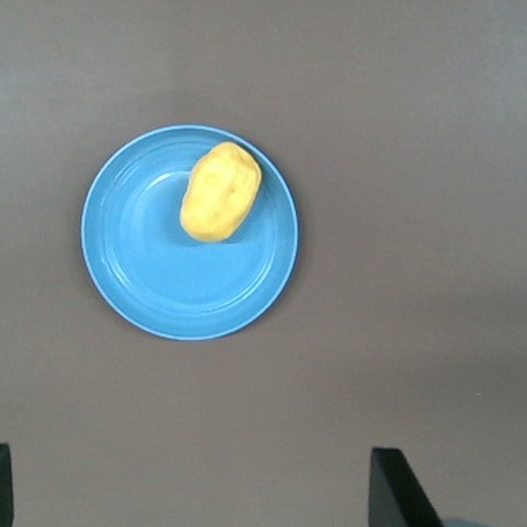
How far forward along the gripper's pointing direction does the plate at pixel x=153, y=279 sit relative to the gripper's fingertips? I need it in inches.
=> 16.5 inches
How far forward along the gripper's pointing direction does the potato at pixel x=219, y=192 sit relative to the gripper's fingertips? I need it in inches.
=> 14.6 inches
Can you confirm the jaws are lined up with the plate at pixel x=153, y=279 to within 1.3 inches?
=> no
you need to point at the potato at pixel x=219, y=192 - up or down in your camera picture?
=> up
